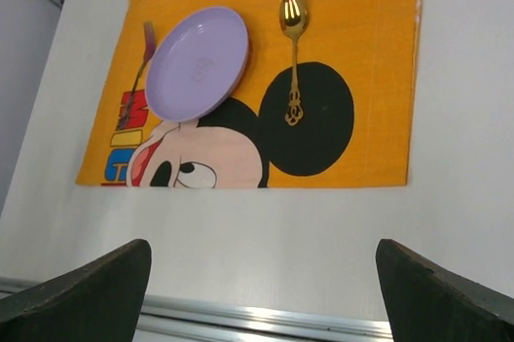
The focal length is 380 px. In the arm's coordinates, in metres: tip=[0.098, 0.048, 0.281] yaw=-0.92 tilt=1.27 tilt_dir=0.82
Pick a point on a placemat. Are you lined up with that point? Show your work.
Placemat: pixel (356, 68)
Going straight down, the gripper lands at: (394, 298)
Gap right in the image ≈ -0.015 m
Gap up in the image ≈ 0.276 m
Image right, in the arm's axes = (cos(yaw), sin(yaw)) = (cos(-0.92), sin(-0.92)) = (0.606, -0.796)
Image up, in the arm's axes = (-sin(yaw), cos(yaw)) = (0.796, 0.606)
Move = gap right × image right + gap up × image up = -0.015 × (0.606, -0.796) + 0.276 × (0.796, 0.606) = (0.211, 0.179) m
Goal = tip + move = (0.098, 0.048) + (0.211, 0.179) = (0.309, 0.227) m
Distance to move = √(0.211² + 0.179²) = 0.277 m
Lined up (within 0.02 m)? 0.277 ≥ 0.02, so no
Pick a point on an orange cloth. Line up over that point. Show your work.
Orange cloth: pixel (361, 33)
Going straight down, the gripper lands at: (394, 298)
Gap right in the image ≈ -0.004 m
Gap up in the image ≈ 0.326 m
Image right, in the arm's axes = (cos(yaw), sin(yaw)) = (cos(-0.92), sin(-0.92)) = (0.606, -0.796)
Image up, in the arm's axes = (-sin(yaw), cos(yaw)) = (0.796, 0.606)
Move = gap right × image right + gap up × image up = -0.004 × (0.606, -0.796) + 0.326 × (0.796, 0.606) = (0.257, 0.201) m
Goal = tip + move = (0.098, 0.048) + (0.257, 0.201) = (0.355, 0.249) m
Distance to move = √(0.257² + 0.201²) = 0.326 m
Lined up before the move (within 0.02 m)? 0.326 ≥ 0.02, so no
